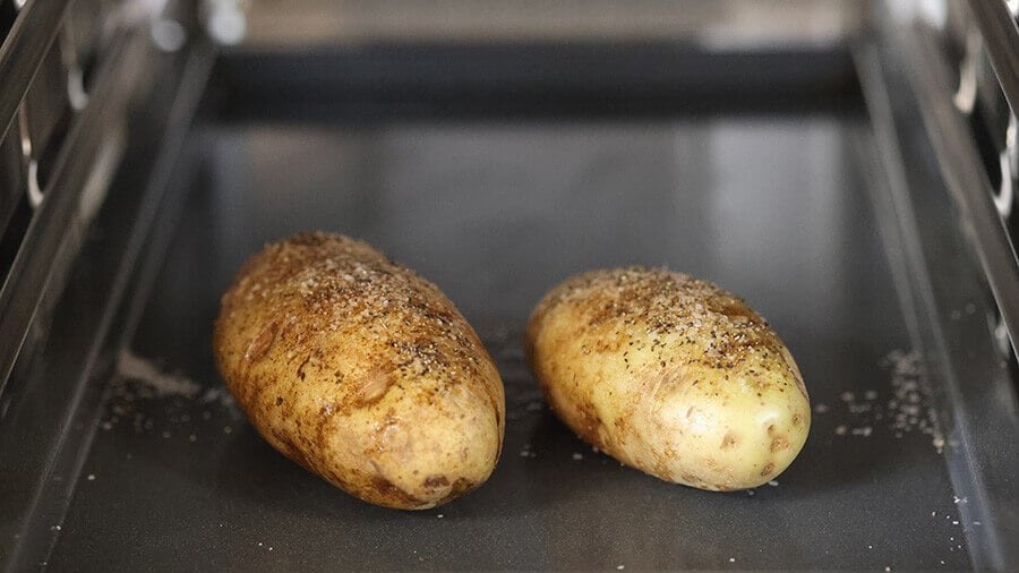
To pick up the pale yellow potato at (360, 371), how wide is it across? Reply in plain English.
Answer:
Edge to edge, the pale yellow potato at (360, 371) spans 2.9 in.
